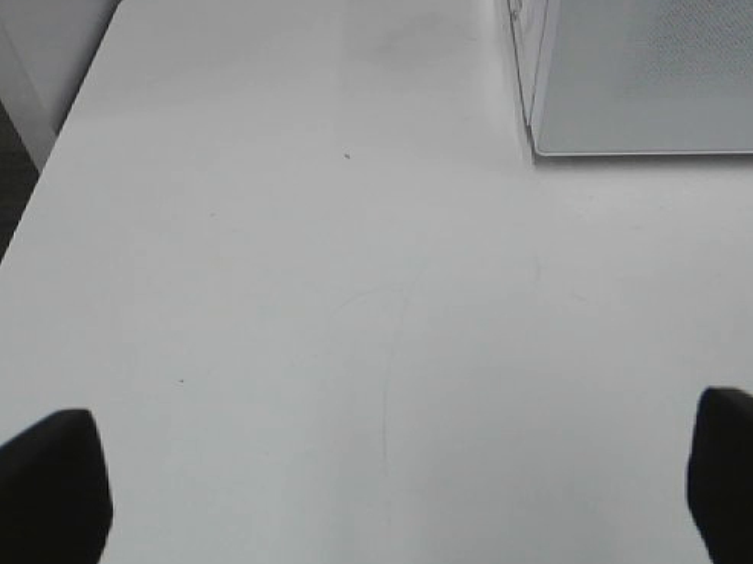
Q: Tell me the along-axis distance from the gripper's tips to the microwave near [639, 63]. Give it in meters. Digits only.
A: 0.374
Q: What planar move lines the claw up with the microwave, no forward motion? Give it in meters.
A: 0.148 to the right and 0.048 up
